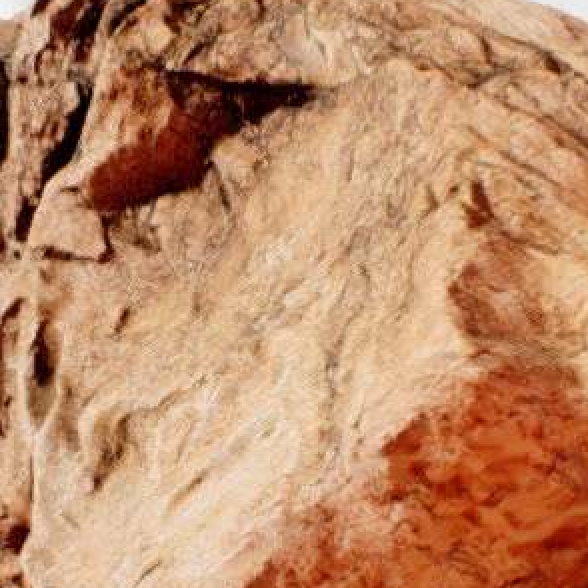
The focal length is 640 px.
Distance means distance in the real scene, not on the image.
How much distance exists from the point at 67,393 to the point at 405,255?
7204 mm

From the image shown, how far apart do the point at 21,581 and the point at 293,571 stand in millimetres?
10144

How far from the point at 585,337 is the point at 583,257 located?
5.79ft

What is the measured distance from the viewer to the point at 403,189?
1362 cm

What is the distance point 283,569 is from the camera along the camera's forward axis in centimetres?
868

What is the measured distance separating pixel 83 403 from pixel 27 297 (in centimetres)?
364

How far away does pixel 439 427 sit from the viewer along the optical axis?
9140 millimetres

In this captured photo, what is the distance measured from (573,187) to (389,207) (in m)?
3.24

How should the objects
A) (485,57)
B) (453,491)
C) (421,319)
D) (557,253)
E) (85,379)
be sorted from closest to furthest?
(453,491) < (421,319) < (557,253) < (85,379) < (485,57)

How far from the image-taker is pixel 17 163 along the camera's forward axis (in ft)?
62.3

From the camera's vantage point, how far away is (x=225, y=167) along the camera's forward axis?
1759 cm

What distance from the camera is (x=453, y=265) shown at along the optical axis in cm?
1128

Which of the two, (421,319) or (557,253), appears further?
(557,253)

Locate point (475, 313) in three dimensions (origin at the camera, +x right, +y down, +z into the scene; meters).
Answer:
(2.63, 0.39, 10.66)

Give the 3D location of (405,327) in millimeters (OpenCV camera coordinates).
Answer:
(1617, 584, 10508)

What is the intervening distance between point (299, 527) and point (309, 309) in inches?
187

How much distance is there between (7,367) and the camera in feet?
47.4

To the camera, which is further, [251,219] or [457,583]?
[251,219]

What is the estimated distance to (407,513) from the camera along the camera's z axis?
9.23 meters

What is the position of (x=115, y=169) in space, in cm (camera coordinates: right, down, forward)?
(-467, -317, 1680)

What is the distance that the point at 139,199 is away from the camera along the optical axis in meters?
17.0

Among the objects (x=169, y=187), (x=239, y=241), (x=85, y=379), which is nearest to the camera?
(x=85, y=379)

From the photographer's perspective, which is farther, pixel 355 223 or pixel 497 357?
pixel 355 223
